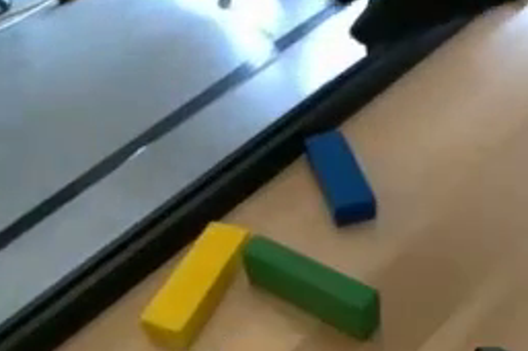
1. Looking at this image, is the green block at (305, 282) placed to the right or the left of the yellow block at (177, 313)?
right
2. Is the yellow block at (177, 313) narrow enough to fit between fingers that open to 60 mm?
yes
